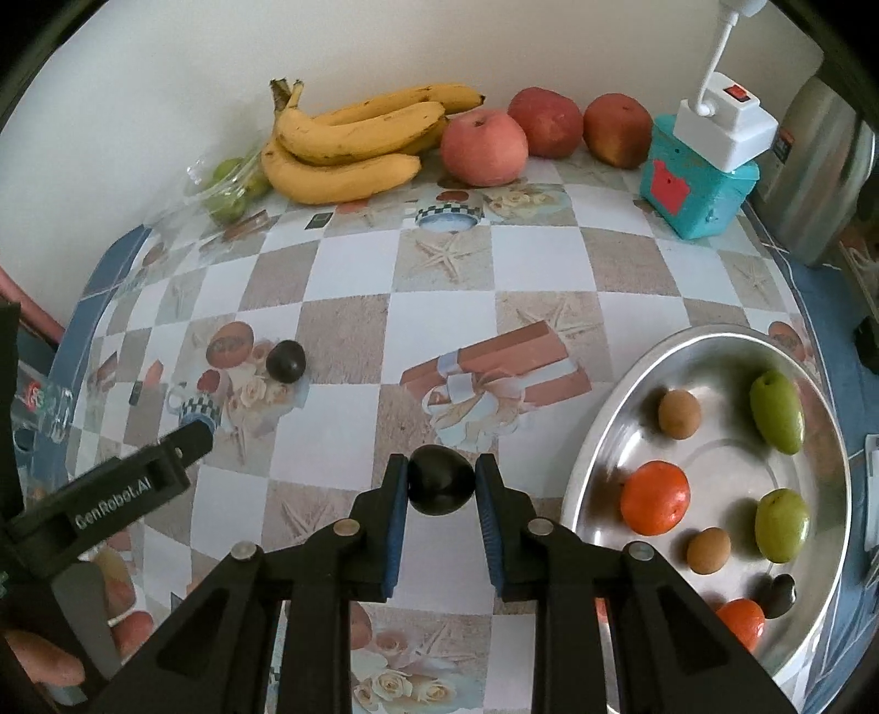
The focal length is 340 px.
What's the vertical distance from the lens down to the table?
about 17.3 centimetres
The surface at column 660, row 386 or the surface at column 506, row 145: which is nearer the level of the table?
the surface at column 660, row 386
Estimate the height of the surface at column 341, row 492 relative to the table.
about 0.0 centimetres
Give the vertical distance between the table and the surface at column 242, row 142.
about 4.3 centimetres
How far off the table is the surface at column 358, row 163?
about 3.1 centimetres
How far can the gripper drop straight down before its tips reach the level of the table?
about 4.1 centimetres
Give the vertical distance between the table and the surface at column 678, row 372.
about 1.8 centimetres
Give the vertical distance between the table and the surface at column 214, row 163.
about 3.6 centimetres
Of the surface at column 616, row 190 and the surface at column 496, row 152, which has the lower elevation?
the surface at column 616, row 190
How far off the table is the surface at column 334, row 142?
about 5.6 centimetres
